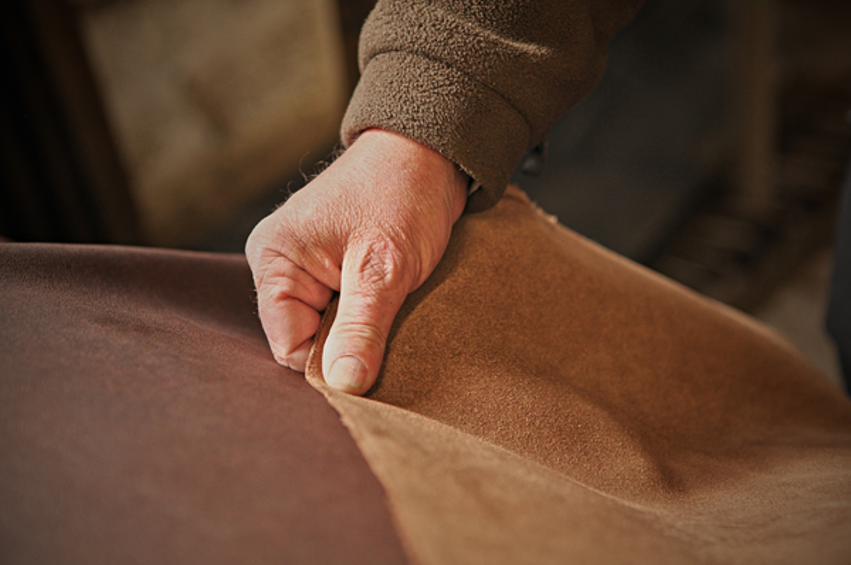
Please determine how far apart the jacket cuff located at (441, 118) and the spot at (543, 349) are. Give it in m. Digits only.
0.12
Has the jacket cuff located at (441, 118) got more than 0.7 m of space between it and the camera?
No.
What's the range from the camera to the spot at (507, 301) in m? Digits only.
0.35
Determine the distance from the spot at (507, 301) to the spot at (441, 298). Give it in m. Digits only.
0.03
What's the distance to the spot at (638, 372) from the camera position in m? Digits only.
0.37
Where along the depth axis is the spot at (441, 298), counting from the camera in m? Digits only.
0.34
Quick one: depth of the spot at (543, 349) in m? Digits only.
0.35
